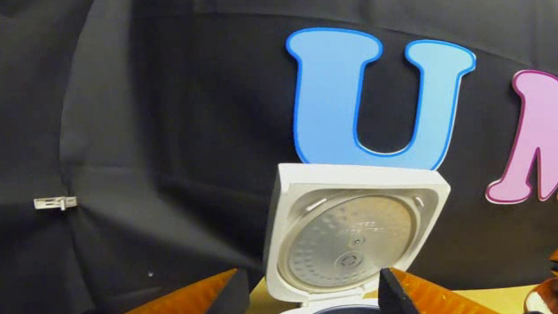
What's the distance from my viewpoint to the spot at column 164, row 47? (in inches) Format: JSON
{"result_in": 20.2}

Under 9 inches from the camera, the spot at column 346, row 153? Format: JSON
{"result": false}

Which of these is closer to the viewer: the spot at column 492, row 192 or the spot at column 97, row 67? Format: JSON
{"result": "spot at column 492, row 192"}

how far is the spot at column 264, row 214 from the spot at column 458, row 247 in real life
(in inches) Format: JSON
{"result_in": 16.8}

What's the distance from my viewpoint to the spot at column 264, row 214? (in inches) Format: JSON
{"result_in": 23.2}

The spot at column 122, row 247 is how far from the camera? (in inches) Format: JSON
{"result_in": 23.4}

